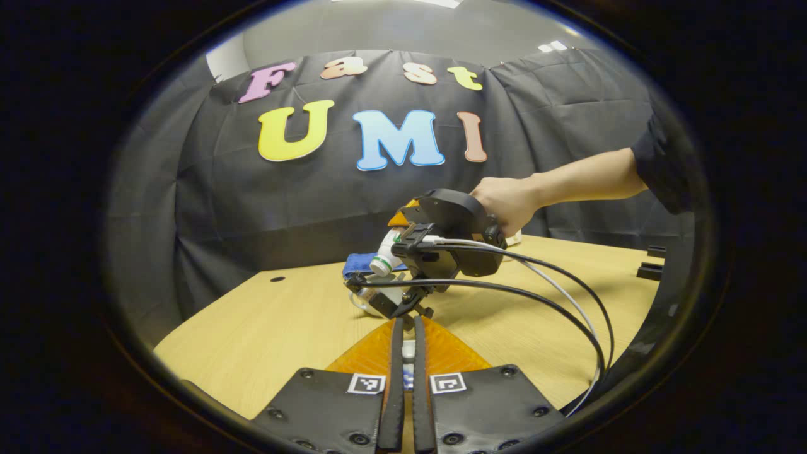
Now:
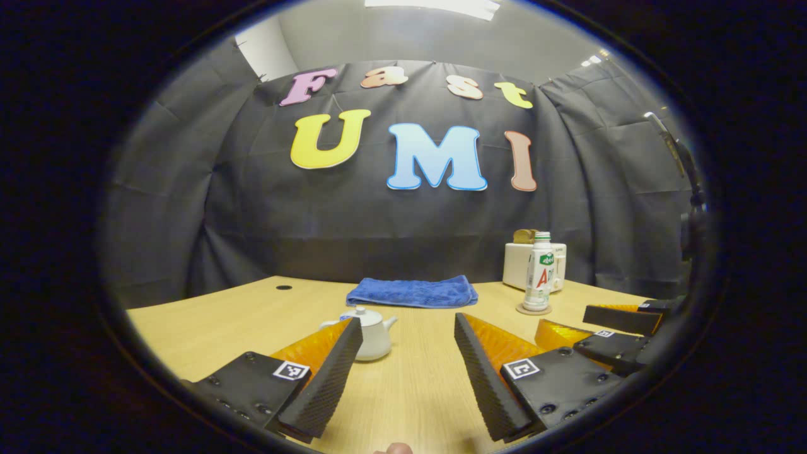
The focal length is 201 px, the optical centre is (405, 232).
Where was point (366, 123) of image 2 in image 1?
[331, 113]
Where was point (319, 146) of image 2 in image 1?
[287, 138]
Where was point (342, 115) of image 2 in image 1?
[305, 106]
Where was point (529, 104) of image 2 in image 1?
[479, 86]
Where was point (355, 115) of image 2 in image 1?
[319, 105]
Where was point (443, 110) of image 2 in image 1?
[401, 96]
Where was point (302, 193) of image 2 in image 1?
[276, 185]
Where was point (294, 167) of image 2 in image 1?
[264, 161]
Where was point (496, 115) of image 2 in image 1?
[449, 97]
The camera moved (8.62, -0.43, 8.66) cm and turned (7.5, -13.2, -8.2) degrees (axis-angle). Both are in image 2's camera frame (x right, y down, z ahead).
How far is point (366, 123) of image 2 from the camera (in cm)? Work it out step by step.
In image 1: (331, 113)
Lens distortion: too large to triangulate
Depth ≈ 73.2 cm
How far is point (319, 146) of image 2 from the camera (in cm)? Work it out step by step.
In image 1: (287, 138)
Lens distortion: too large to triangulate
Depth ≈ 72.4 cm
